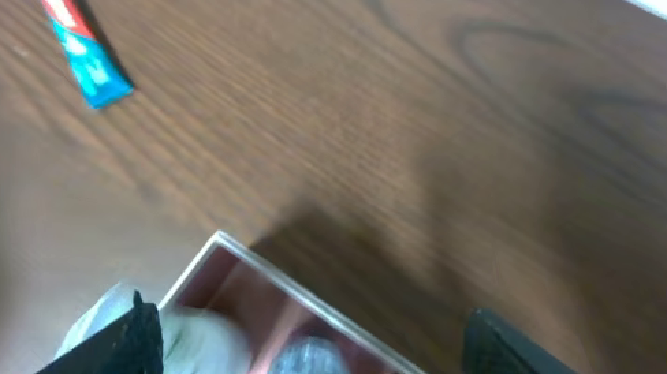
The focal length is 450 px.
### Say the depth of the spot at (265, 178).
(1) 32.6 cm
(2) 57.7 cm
1

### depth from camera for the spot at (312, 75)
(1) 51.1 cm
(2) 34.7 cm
2

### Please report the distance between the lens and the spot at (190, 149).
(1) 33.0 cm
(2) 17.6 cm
1

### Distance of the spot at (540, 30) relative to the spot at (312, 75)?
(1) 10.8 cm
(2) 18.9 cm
2

